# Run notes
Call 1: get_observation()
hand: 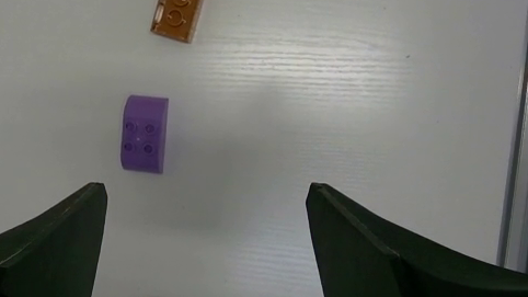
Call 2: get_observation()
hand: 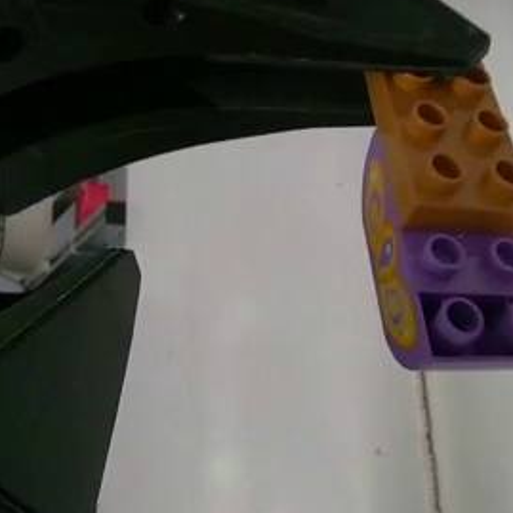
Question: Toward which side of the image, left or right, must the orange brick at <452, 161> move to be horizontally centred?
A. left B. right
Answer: A. left

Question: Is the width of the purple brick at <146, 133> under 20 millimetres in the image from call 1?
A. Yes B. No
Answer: B. No

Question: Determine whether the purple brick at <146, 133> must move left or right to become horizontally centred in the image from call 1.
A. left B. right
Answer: B. right

